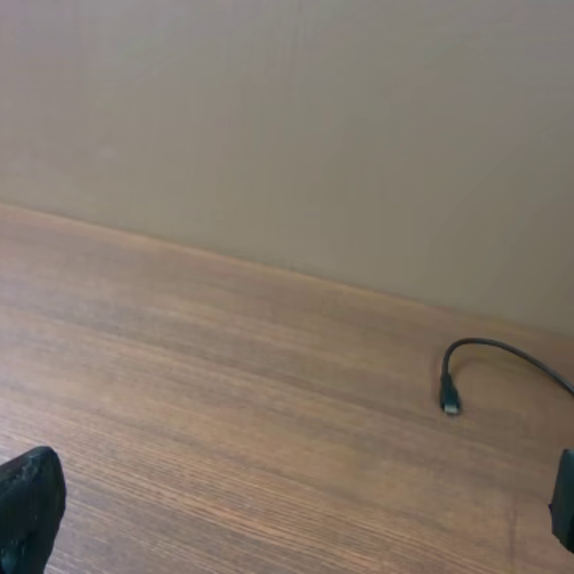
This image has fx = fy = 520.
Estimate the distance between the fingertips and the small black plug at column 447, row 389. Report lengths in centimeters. 38 cm
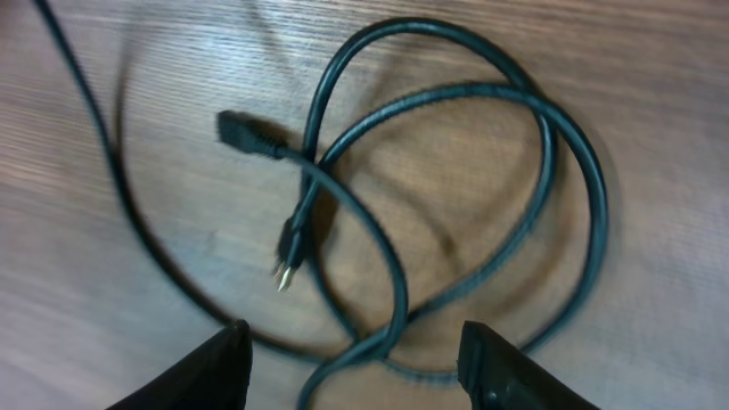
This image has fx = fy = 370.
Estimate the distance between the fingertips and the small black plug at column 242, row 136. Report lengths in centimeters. 11 cm
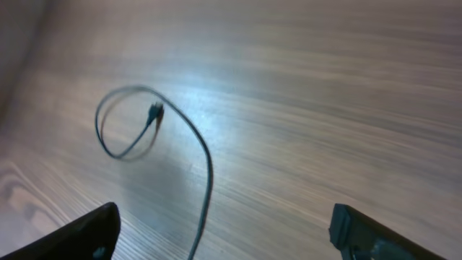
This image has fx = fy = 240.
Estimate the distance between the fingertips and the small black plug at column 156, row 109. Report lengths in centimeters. 41 cm
